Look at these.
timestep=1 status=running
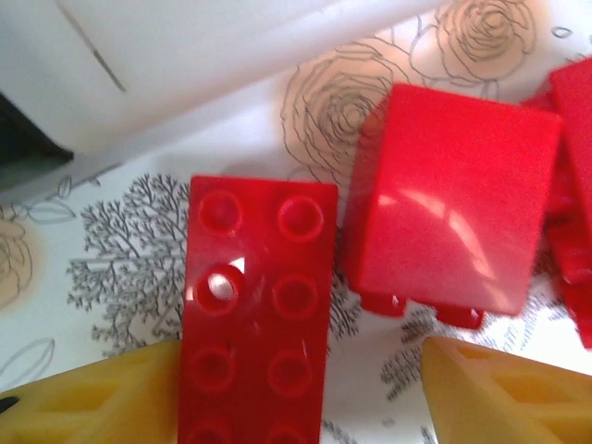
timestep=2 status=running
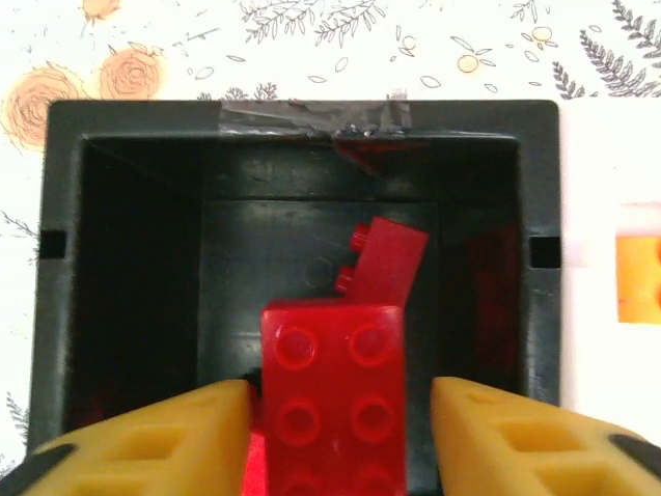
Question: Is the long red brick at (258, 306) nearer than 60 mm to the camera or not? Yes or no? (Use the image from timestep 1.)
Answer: No

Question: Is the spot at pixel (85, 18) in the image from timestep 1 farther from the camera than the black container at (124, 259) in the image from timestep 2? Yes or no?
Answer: No

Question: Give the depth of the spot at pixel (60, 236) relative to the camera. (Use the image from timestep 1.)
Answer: Around 95 mm

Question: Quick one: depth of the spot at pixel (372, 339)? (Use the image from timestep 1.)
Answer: Around 97 mm

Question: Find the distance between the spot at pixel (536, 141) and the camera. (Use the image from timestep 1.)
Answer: Around 64 mm

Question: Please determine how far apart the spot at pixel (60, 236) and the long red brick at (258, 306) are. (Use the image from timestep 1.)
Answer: Around 60 mm

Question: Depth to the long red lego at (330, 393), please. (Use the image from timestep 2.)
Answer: Around 89 mm

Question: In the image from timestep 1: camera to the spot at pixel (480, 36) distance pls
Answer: Around 95 mm

